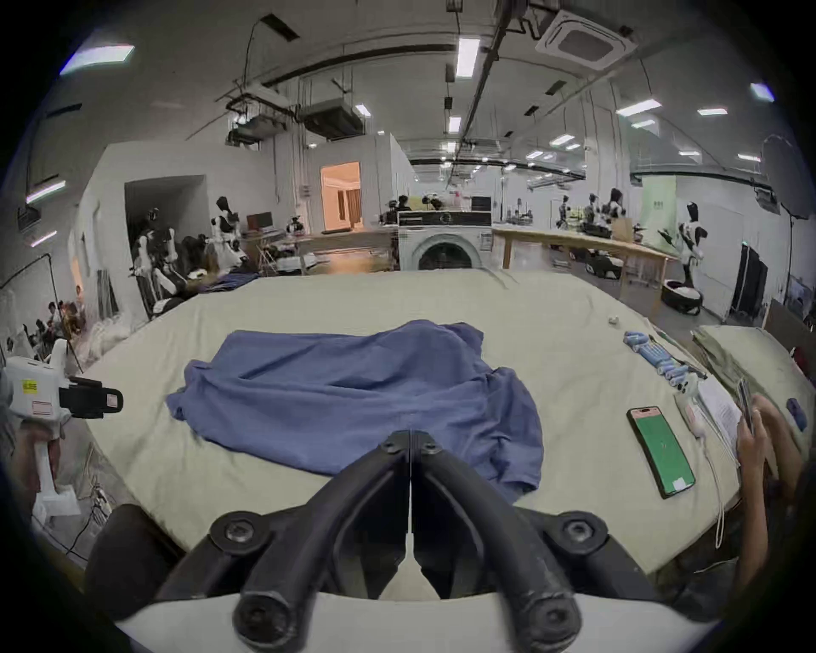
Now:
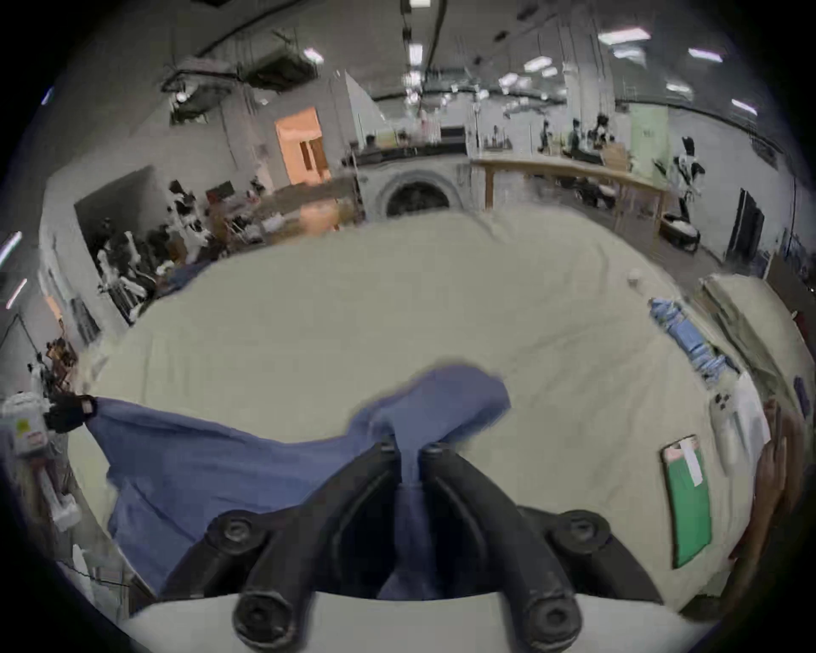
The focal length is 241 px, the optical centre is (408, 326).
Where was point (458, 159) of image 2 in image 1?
[483, 227]
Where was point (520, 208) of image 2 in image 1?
[532, 272]
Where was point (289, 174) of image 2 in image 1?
[325, 219]
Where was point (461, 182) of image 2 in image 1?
[484, 248]
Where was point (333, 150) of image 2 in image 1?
[370, 204]
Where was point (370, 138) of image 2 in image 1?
[403, 198]
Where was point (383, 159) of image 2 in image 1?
[420, 221]
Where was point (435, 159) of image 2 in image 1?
[464, 225]
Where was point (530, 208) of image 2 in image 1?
[541, 272]
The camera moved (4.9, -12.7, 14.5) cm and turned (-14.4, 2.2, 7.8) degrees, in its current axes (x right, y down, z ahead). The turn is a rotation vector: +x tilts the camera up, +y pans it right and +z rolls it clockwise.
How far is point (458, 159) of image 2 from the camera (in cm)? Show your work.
In image 1: (483, 227)
Lens distortion: too large to triangulate
Depth ≈ 101.1 cm
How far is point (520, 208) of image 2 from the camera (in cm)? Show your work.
In image 1: (532, 272)
Lens distortion: too large to triangulate
Depth ≈ 75.9 cm
